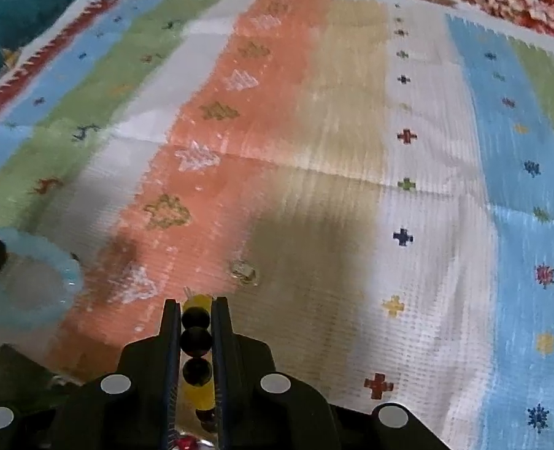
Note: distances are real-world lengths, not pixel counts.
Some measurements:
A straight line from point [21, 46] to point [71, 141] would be 36 cm long.
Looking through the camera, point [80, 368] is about 23 cm away.
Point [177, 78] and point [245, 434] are 43 cm apart.
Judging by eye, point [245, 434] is 7 cm from the camera.
